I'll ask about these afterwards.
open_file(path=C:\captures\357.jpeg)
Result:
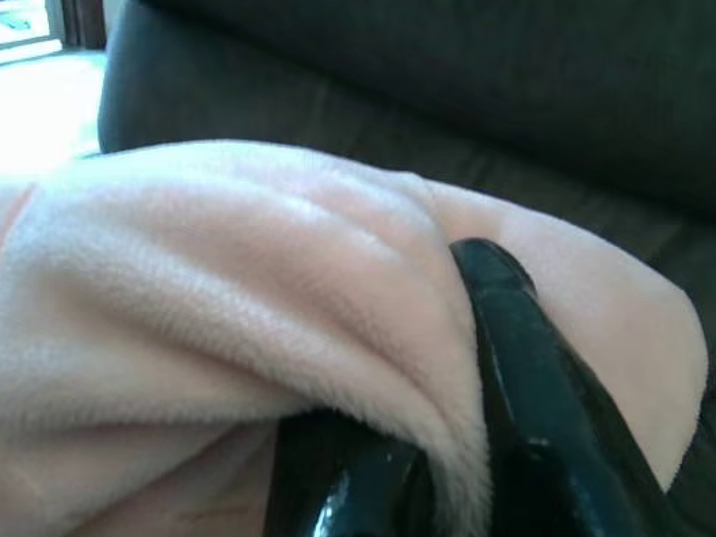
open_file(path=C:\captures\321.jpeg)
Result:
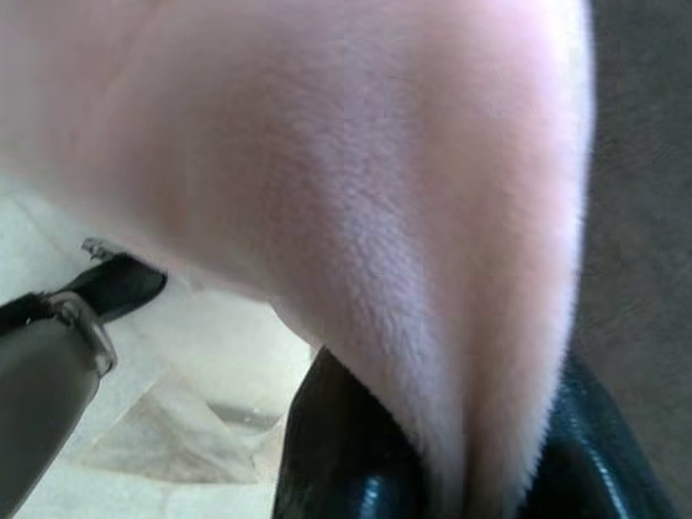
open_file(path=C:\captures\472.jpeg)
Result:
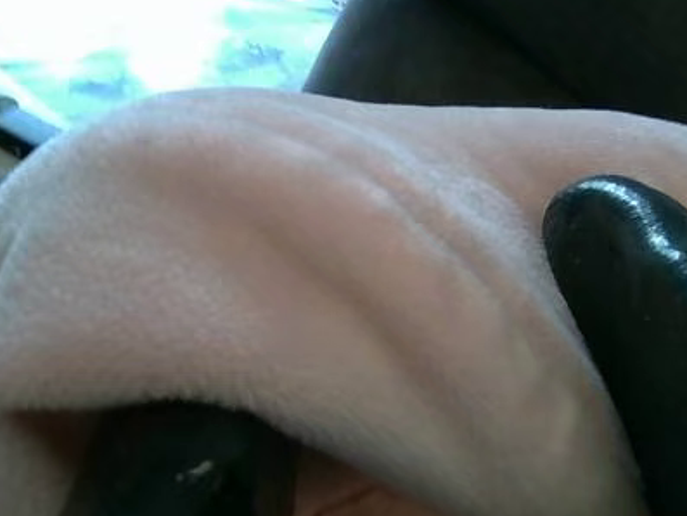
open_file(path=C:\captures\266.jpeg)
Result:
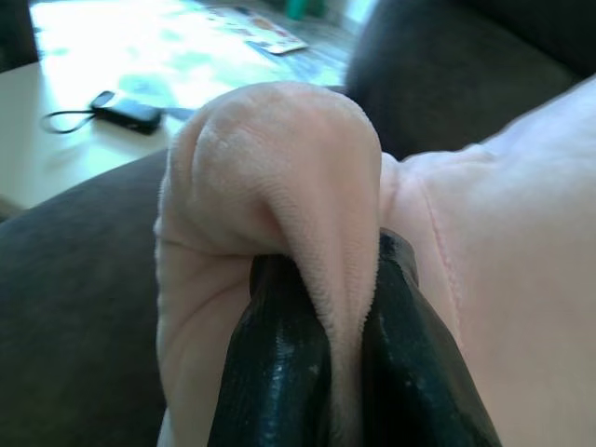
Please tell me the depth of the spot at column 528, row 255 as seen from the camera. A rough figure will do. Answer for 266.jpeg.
4 inches
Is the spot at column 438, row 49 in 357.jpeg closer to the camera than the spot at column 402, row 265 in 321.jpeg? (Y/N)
N
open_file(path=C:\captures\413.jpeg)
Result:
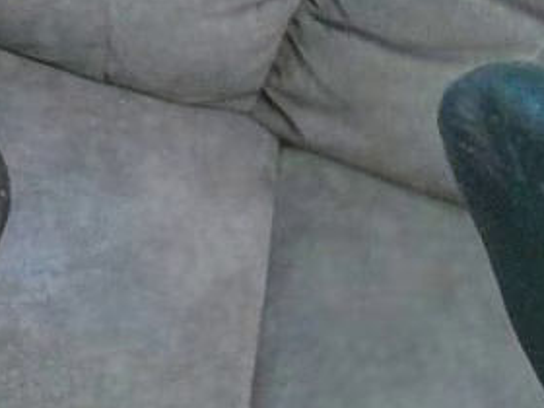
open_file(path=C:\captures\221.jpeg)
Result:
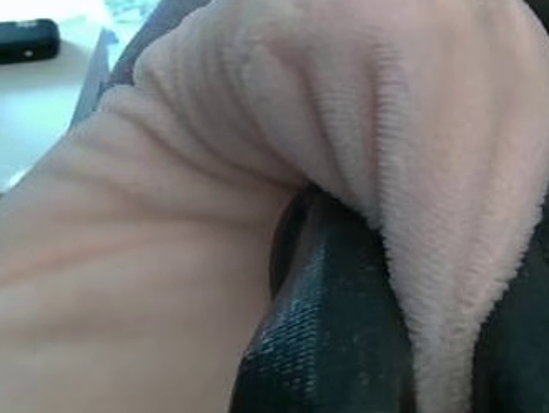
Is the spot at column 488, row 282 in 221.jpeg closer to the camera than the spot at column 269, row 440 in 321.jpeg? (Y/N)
Y
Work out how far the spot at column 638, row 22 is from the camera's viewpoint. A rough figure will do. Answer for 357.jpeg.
14 inches
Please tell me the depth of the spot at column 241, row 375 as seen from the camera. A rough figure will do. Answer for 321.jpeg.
27 inches
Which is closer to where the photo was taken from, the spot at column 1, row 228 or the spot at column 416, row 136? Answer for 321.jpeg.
The spot at column 416, row 136
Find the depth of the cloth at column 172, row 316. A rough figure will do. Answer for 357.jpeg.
2 inches
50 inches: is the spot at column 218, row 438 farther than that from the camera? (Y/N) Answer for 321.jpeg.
N
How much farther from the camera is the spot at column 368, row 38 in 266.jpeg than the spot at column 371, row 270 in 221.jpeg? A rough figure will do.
19 inches
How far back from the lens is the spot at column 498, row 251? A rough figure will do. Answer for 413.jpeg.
4 inches
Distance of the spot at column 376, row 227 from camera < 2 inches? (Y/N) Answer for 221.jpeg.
N
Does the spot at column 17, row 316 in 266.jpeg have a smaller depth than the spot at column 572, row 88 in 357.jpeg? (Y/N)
Y
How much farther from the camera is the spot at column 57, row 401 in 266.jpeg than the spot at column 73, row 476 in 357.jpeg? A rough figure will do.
5 inches
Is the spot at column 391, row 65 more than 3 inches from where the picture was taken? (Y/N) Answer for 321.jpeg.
N
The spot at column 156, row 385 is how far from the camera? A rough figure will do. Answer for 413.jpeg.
15 inches
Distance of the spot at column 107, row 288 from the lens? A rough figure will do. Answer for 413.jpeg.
16 inches
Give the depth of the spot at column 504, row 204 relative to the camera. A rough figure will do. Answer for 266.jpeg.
4 inches
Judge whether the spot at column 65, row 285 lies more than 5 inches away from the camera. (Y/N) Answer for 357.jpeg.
N
